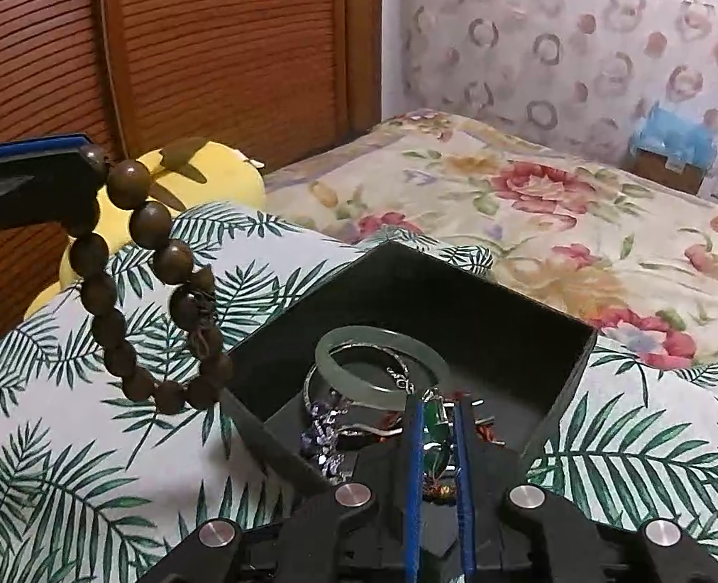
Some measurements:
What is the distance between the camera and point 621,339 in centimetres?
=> I'd estimate 58.6cm.
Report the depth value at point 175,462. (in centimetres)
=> I'd say 21.0cm.
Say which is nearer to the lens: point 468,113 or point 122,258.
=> Point 122,258, I think.
